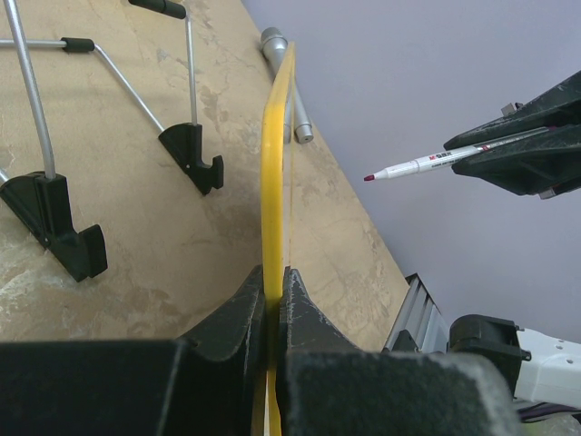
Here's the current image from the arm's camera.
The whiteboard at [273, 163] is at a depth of 3.6 in.
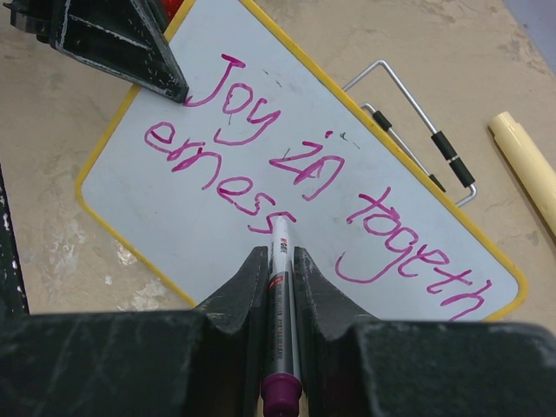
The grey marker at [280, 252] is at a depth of 5.8 in.
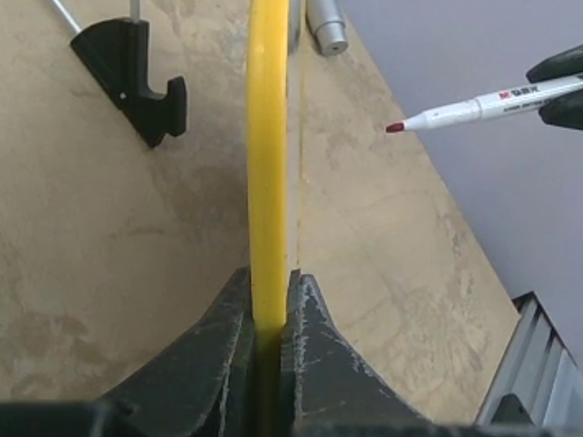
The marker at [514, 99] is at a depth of 9.3 in.
